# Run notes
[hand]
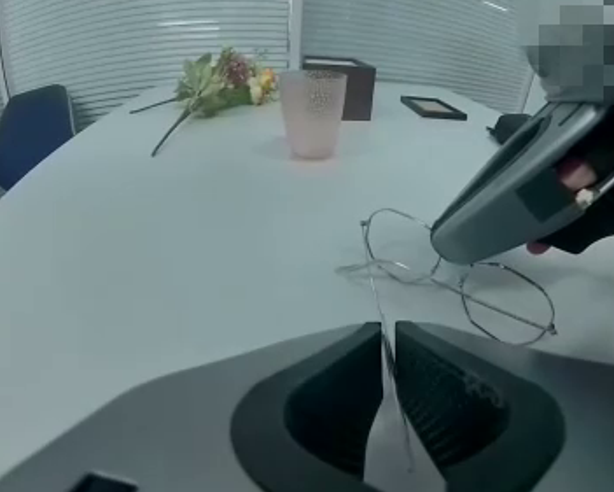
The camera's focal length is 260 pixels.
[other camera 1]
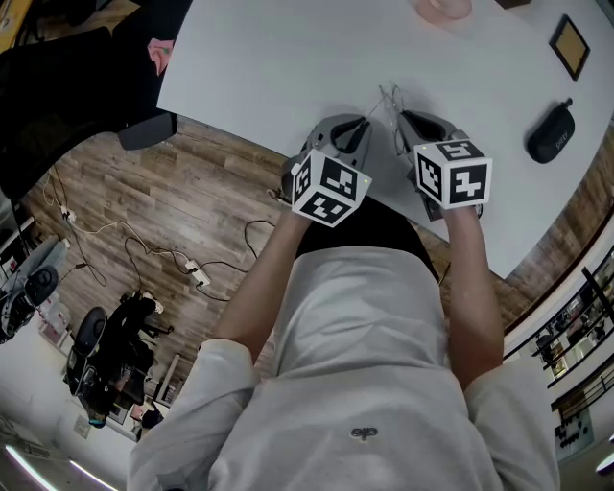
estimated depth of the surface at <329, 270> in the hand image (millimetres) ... 183
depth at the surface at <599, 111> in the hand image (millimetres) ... 44
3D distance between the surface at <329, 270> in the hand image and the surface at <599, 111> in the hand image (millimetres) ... 169
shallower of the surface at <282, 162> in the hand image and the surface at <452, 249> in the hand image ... surface at <452, 249> in the hand image
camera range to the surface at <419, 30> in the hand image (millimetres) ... 658
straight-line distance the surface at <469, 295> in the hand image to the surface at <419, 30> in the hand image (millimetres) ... 952
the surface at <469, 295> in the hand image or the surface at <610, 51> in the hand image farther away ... surface at <469, 295> in the hand image
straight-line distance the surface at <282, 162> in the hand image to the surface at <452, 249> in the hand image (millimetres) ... 238
